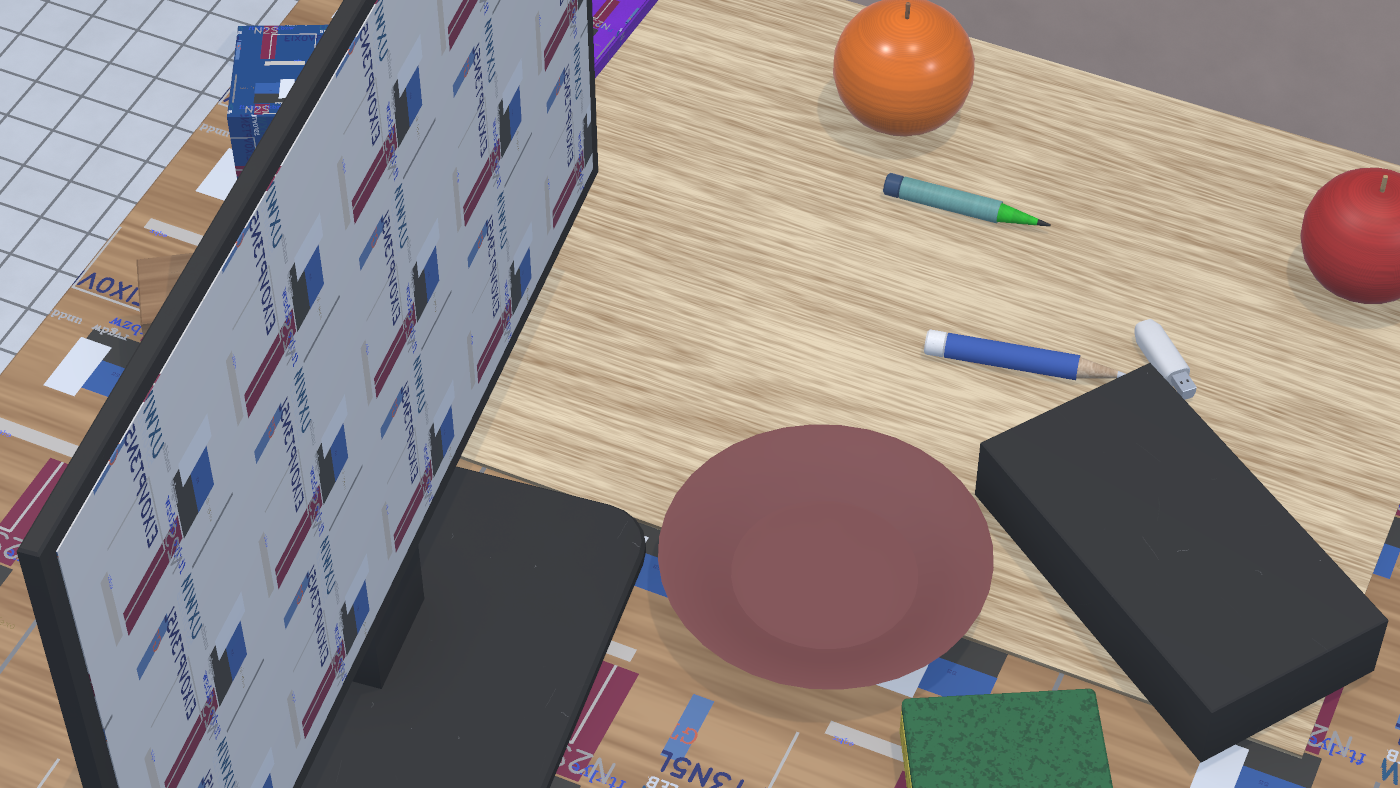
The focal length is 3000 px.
The plug at pixel (x=1164, y=356) and the marker at pixel (x=1014, y=356): distance in m? Digits only. -> 0.08
Guess how far the marker at pixel (x=1014, y=356) is from the lens. I need it in m. Digits only. -> 1.52
Which object has the greater depth, the plug at pixel (x=1164, y=356) or the spot at (x=309, y=669)? -> plug at pixel (x=1164, y=356)
Length of the straight line joining the plate at pixel (x=825, y=557) and the spot at (x=864, y=521) in m? Digits only. -> 0.03
How far is the plate at pixel (x=825, y=557) from where the picture was taken in m? Digits only. -> 1.44
How far off is the spot at (x=104, y=311) from whoever took this picture in m? Digits only. -> 1.56
How far from the camera would you say the spot at (x=583, y=278) is in m? Digits only. -> 1.57
what is distance of the spot at (x=864, y=521) to the camera
I need it in m. Digits only. -> 1.46
